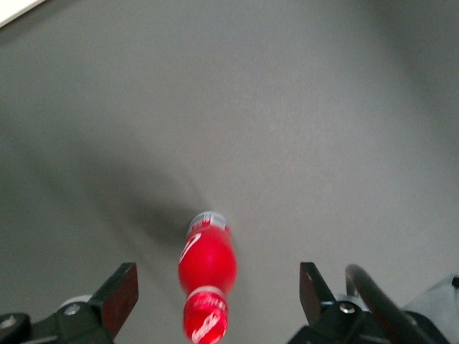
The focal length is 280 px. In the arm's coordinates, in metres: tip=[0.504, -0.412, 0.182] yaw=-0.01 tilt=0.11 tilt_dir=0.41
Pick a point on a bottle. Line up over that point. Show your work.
Bottle: pixel (208, 264)
Spot straight below the gripper: (211, 203)
Error right in the picture ≈ -0.005 m
Error up in the picture ≈ -0.017 m
Picture right, in the arm's axes = (cos(yaw), sin(yaw)) = (cos(-0.01), sin(-0.01)) = (1.000, -0.010)
Picture up, in the arm's axes = (-sin(yaw), cos(yaw)) = (0.010, 1.000)
Move = error right × picture right + error up × picture up = -0.005 × (1.000, -0.010) + (-0.017) × (0.010, 1.000) = (-0.005, -0.017) m
New position = tip + move = (0.504, -0.412) + (-0.005, -0.017) = (0.499, -0.429) m
Length of the move = √((-0.005)² + (-0.017)²) = 0.018 m
Already lined up (within 0.02 m)? 0.018 < 0.02, so yes
